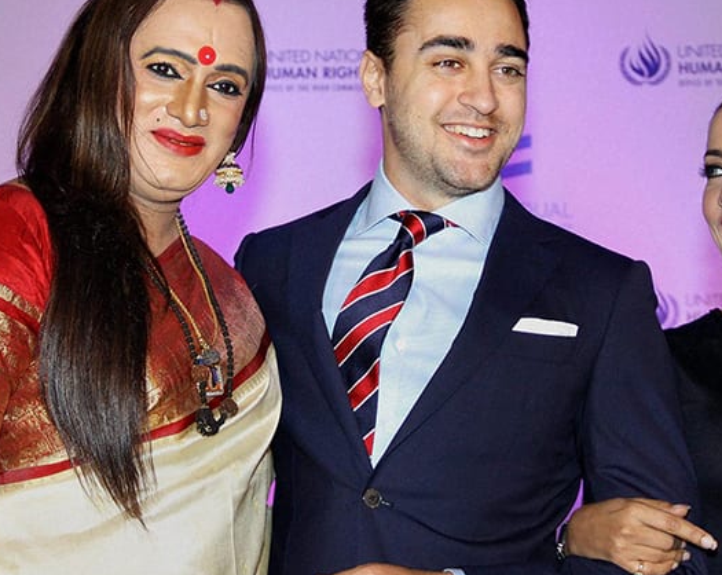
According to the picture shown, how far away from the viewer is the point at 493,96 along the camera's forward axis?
237cm

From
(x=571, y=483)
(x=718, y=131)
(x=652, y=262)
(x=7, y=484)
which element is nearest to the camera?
(x=7, y=484)

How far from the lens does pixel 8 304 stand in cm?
183

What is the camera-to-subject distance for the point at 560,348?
2.19 m

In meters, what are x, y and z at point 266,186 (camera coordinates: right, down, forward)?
(-0.31, -0.33, 4.44)

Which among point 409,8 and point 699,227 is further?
point 699,227

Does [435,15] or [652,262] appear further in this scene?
[652,262]

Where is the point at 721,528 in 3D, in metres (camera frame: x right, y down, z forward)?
(0.66, 0.44, 2.40)

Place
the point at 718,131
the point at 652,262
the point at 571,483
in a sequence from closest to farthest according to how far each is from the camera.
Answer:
the point at 571,483 → the point at 718,131 → the point at 652,262

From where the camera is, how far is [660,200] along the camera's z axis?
14.5 feet

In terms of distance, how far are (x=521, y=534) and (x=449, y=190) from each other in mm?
638

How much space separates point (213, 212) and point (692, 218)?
1.58 m

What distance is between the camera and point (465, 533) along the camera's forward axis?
211 centimetres

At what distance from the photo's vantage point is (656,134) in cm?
444

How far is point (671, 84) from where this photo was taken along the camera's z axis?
445 cm

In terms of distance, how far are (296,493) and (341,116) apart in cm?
242

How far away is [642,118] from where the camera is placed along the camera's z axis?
4.45m

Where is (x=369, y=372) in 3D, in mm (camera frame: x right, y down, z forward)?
(14, 140, 2212)

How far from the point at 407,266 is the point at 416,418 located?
1.05ft

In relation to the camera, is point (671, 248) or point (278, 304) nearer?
point (278, 304)

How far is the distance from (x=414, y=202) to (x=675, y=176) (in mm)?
2186

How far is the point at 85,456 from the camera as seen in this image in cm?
188

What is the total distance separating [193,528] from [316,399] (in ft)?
1.08
